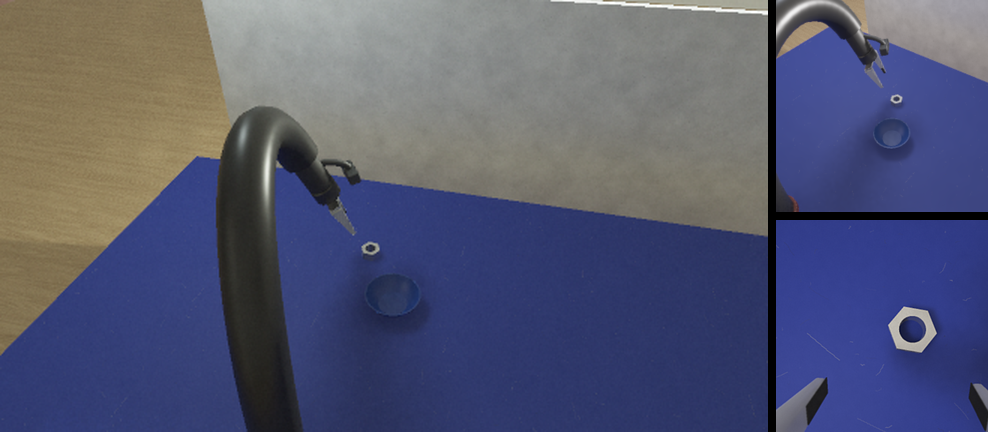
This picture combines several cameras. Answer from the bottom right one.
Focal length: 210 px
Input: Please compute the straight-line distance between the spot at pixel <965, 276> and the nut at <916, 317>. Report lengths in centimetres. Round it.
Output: Roughly 7 centimetres.
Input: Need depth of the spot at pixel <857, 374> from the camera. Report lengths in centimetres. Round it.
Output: Roughly 21 centimetres.
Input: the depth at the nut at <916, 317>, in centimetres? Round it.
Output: Roughly 20 centimetres.
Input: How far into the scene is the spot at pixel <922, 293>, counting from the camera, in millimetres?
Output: Roughly 218 millimetres.
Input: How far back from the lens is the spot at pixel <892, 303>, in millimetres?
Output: Roughly 217 millimetres.
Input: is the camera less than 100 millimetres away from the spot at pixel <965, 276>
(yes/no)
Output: No.
